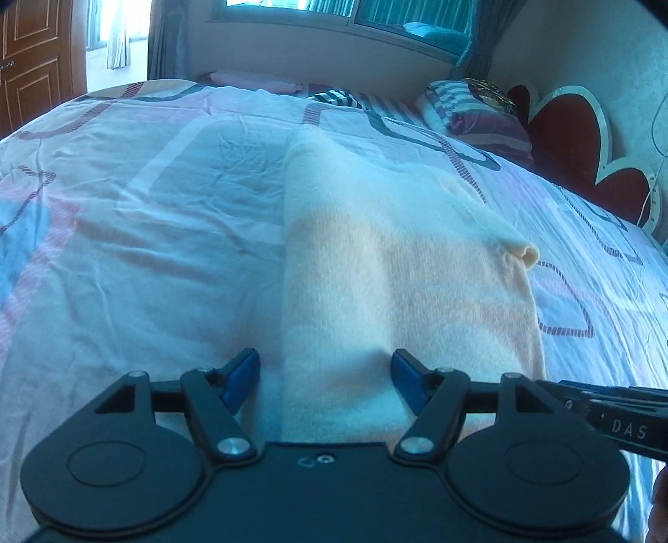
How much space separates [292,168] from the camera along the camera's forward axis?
8.42 inches

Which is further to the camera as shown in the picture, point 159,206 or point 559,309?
point 559,309

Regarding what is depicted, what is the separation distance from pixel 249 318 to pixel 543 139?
1.904 m

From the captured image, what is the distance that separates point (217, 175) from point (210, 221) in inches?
2.84

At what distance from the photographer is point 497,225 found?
8.63 inches

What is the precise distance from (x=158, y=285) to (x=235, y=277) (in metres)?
0.049

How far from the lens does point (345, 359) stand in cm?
13.2

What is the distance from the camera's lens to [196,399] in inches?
3.08

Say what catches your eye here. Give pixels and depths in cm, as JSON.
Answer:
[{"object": "quilt", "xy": [146, 234], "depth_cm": 19.0}, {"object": "cream sweater", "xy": [397, 259], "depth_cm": 17.9}]

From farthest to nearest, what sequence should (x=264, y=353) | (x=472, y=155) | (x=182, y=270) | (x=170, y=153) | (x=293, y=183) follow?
(x=472, y=155)
(x=170, y=153)
(x=293, y=183)
(x=182, y=270)
(x=264, y=353)

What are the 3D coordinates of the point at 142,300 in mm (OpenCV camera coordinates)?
(-105, 10, 156)

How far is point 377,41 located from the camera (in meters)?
1.459

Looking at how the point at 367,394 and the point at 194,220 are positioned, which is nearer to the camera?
the point at 367,394

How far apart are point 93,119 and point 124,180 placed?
0.212 metres

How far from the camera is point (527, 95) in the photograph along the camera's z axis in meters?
1.388

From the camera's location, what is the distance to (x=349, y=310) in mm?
148

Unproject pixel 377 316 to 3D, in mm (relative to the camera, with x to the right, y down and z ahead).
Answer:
(25, 17, 153)

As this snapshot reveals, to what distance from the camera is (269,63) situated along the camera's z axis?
1518 mm
